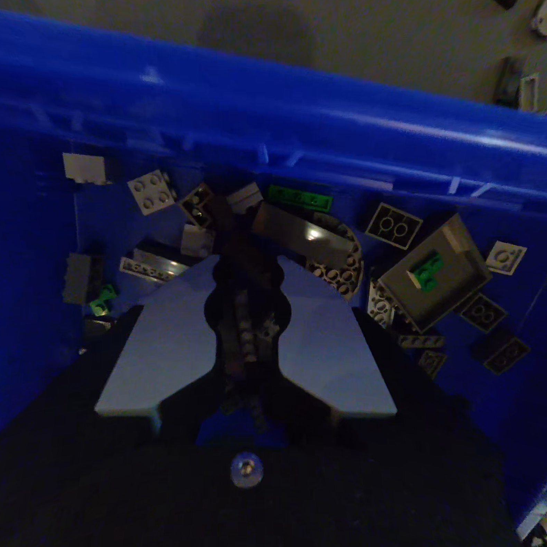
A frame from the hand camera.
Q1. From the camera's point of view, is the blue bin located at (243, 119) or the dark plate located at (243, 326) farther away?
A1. dark plate

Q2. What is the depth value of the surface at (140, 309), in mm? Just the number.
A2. 88

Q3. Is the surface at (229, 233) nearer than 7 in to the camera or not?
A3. Yes.

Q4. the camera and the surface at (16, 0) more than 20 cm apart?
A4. No.

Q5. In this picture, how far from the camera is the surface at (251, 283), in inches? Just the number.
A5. 6.0

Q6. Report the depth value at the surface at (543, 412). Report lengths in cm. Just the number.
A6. 16.9

